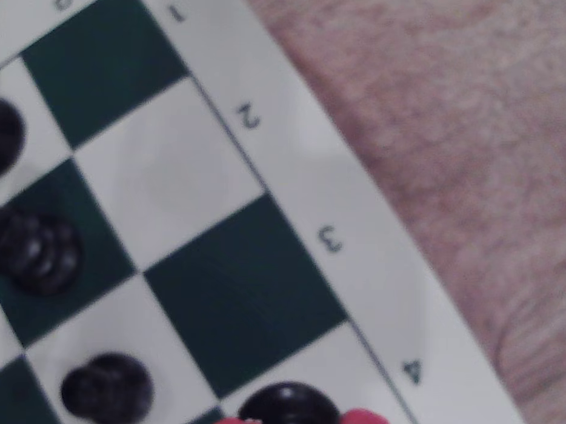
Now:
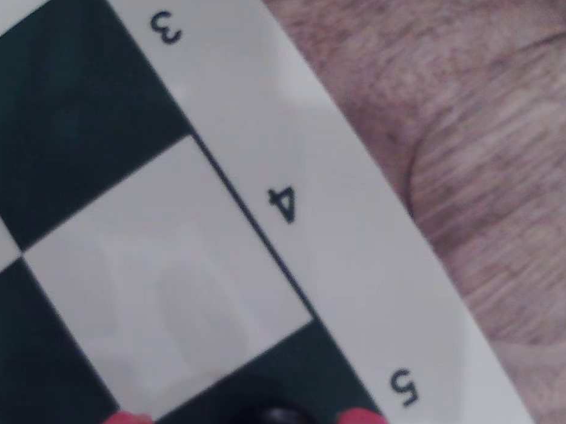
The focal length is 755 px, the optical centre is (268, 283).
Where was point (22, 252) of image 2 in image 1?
[219, 401]
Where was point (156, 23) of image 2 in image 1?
[321, 235]
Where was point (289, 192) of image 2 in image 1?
[416, 363]
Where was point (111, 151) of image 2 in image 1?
[289, 330]
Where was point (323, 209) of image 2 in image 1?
[439, 375]
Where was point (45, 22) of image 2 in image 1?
[234, 227]
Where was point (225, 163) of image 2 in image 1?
[372, 342]
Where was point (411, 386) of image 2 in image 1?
out of view
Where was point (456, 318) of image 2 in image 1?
out of view
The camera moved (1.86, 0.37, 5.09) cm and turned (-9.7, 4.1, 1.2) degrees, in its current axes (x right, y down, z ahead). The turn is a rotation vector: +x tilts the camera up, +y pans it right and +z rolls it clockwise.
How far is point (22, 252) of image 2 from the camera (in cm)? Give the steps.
Same point in image 1: (219, 401)
Lens distortion: too large to triangulate
Estimated depth ≈ 12.2 cm
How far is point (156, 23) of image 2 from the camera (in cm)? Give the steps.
Same point in image 1: (321, 235)
Lens distortion: too large to triangulate
Estimated depth ≈ 12.0 cm
